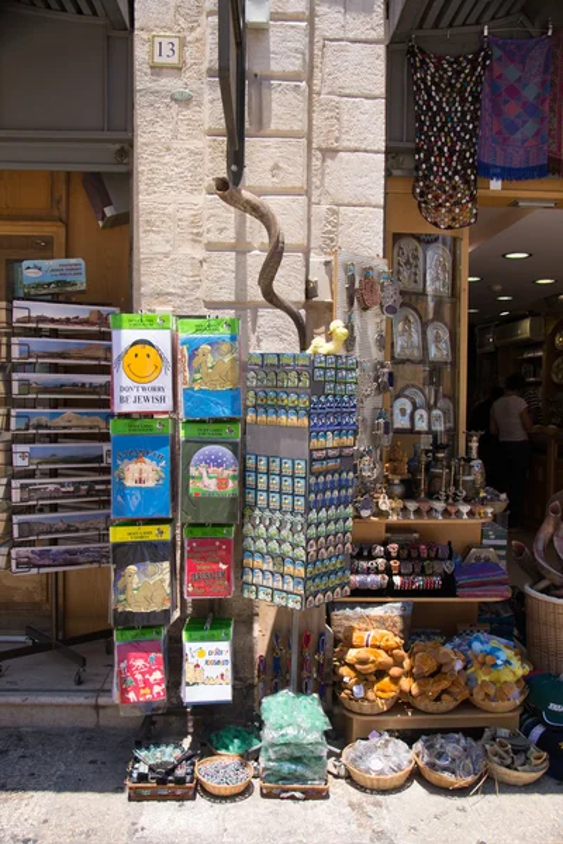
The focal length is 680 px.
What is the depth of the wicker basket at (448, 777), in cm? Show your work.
Opposite edges: (415, 762), (484, 775)
True size ≈ 34.7 cm
Size in the image = √((484 − 415)² + (775 − 762)²) = 70 px
Distance = focal length × true size ÷ size in the image = 680 × 34.7 ÷ 70 = 337.1 cm
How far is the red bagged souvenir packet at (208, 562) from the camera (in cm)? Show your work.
Opposite edges: (208, 525), (208, 599)
True size ≈ 37.3 cm
Size in the image = 599 − 525 = 74 px
Distance = focal length × true size ÷ size in the image = 680 × 37.3 ÷ 74 = 342.8 cm
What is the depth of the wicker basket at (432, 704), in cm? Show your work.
Opposite edges: (408, 700), (466, 694)
True size ≈ 31.1 cm
Size in the image = √((466 − 408)² + (700 − 694)²) = 58 px
Distance = focal length × true size ÷ size in the image = 680 × 31.1 ÷ 58 = 364.6 cm
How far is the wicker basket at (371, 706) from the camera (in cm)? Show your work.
Opposite edges: (338, 700), (397, 700)
True size ≈ 31.2 cm
Size in the image = 397 − 338 = 59 px
Distance = focal length × true size ÷ size in the image = 680 × 31.2 ÷ 59 = 359.6 cm
